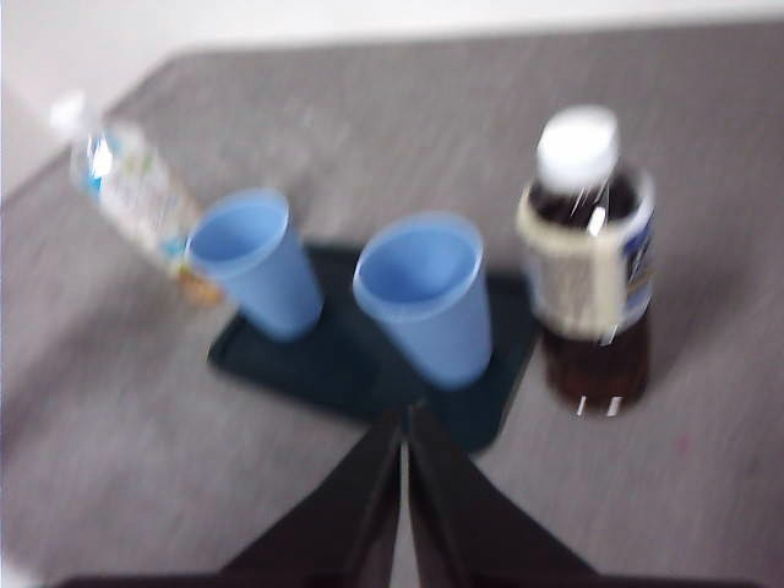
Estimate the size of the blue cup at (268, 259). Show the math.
Physical size ≈ 12.0 cm
Opposite edges: (213, 208), (321, 309)
Apparent size = √((321 - 213)² + (309 - 208)²) = 148 px
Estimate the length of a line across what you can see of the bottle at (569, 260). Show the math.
Physical size ≈ 6.1 cm
Opposite edges: (526, 259), (649, 262)
Apparent size = √((649 - 526)² + (262 - 259)²) = 123 px
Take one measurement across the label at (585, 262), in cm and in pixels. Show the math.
Physical size ≈ 5.8 cm
Opposite edges: (524, 270), (649, 254)
Apparent size = √((649 - 524)² + (270 - 254)²) = 126 px
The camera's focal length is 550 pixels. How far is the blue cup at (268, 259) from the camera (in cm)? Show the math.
Distance from the camera = focal length × physical size / apparent size = 550 × 12.0 / 148 = 44.6 cm
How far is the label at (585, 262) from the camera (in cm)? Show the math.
Distance from the camera = focal length × physical size / apparent size = 550 × 5.8 / 126 = 25.3 cm
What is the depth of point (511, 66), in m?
0.660
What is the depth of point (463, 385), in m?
0.401
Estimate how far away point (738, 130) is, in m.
0.493
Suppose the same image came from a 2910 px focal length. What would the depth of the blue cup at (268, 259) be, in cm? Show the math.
Distance from the camera = focal length × physical size / apparent size = 2910 × 12.0 / 148 = 235.9 cm
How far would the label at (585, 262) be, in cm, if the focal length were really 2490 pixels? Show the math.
Distance from the camera = focal length × physical size / apparent size = 2490 × 5.8 / 126 = 114.6 cm
